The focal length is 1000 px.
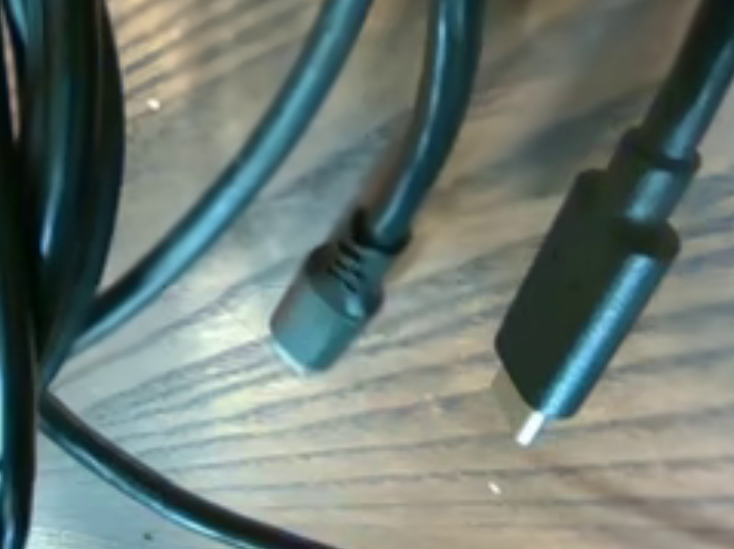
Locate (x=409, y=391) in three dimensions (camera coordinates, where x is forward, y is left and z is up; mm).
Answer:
(161, -6, -18)

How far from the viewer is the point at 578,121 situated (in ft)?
0.35

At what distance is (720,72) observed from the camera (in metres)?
0.09

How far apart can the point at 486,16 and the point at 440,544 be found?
0.12m

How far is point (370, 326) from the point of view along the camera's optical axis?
0.15 meters

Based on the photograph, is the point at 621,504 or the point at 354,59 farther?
the point at 621,504

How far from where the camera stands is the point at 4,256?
3.48 inches

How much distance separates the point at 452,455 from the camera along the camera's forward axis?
0.551 feet

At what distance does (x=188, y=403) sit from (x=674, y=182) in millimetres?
130

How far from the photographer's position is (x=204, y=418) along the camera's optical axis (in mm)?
207

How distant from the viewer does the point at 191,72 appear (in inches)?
5.10

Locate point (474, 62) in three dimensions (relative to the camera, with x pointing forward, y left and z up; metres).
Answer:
(0.100, -0.010, 0.020)

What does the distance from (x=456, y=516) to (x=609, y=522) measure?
0.103ft

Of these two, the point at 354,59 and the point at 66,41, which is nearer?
the point at 66,41

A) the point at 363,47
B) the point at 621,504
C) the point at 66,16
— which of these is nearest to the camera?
the point at 66,16

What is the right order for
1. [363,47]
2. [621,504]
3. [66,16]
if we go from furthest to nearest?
[621,504], [363,47], [66,16]

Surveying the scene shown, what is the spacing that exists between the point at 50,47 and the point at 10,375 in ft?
0.10

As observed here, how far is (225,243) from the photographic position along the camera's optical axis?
0.15 metres

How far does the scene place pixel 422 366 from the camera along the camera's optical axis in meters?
0.15

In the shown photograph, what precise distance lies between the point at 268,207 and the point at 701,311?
5.7 cm

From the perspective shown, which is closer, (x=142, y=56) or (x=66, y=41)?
(x=66, y=41)

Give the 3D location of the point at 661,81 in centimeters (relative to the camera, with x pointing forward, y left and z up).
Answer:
(10.0, -2.7, 1.8)
